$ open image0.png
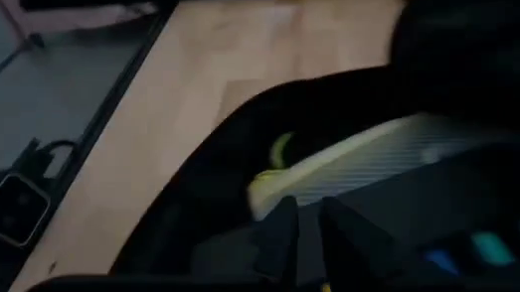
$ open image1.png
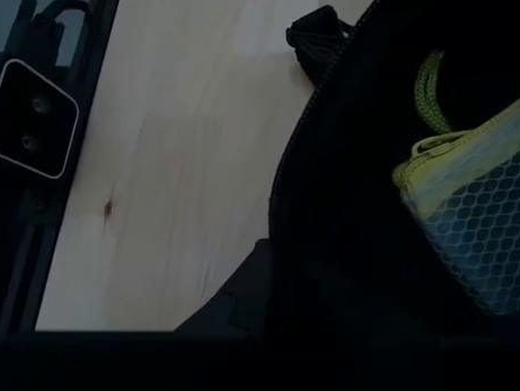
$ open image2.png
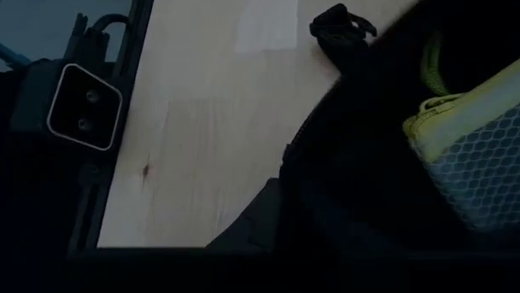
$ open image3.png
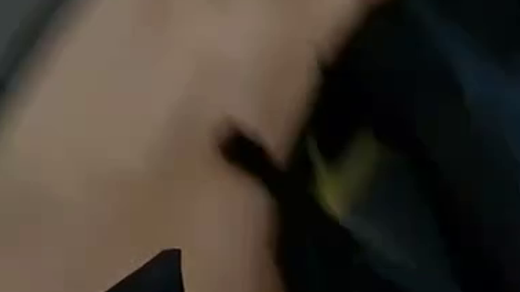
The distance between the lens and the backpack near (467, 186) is 22.1 centimetres.
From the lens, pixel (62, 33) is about 38.3 centimetres away.
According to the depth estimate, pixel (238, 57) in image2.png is 18.7 centimetres from the camera.
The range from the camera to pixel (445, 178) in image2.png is 10.7 centimetres.
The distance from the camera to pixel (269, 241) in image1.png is 10.4 centimetres.
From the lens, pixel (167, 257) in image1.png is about 15.5 centimetres away.
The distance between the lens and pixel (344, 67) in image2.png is 16.1 centimetres.
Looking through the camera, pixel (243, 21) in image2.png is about 19.5 centimetres away.
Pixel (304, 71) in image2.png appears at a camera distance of 17.2 centimetres.
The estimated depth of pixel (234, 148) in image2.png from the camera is 16.7 centimetres.
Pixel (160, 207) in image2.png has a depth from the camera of 16.2 centimetres.
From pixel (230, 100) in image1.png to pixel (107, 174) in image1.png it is 7.0 centimetres.
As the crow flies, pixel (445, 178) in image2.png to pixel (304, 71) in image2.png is 9.9 centimetres.
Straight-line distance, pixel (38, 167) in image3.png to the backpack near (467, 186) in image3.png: 27.2 centimetres.
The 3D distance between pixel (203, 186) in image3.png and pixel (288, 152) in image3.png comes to 7.6 centimetres.
